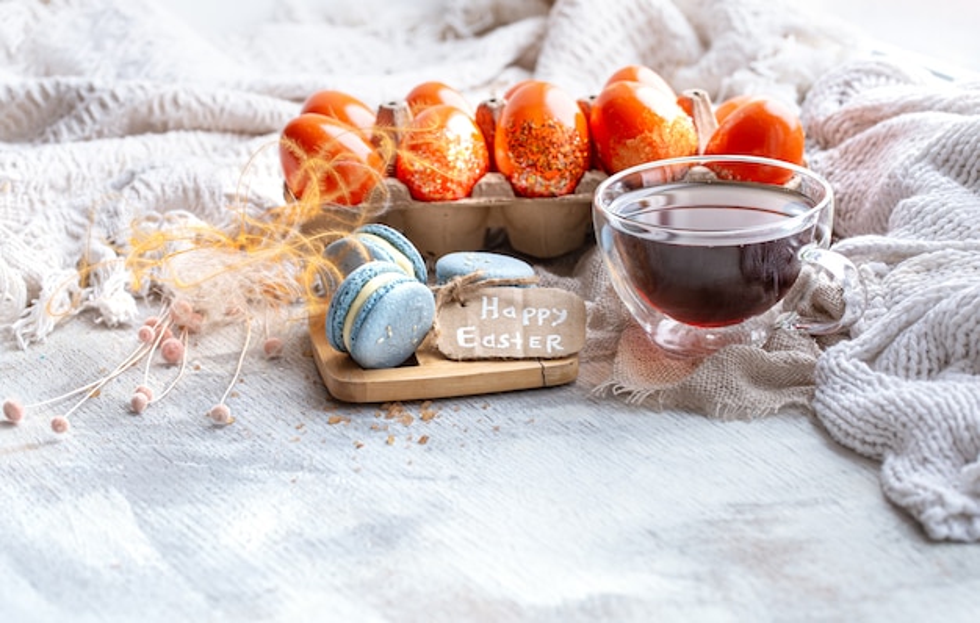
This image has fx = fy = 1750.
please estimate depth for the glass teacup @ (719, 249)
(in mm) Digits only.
695
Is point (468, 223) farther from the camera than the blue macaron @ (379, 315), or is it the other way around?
point (468, 223)
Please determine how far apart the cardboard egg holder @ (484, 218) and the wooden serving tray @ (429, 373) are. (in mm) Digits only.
136
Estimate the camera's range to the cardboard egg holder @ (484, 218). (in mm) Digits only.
835
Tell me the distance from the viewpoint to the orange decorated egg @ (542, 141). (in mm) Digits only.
804
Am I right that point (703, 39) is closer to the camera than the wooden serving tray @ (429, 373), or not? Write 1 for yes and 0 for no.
0
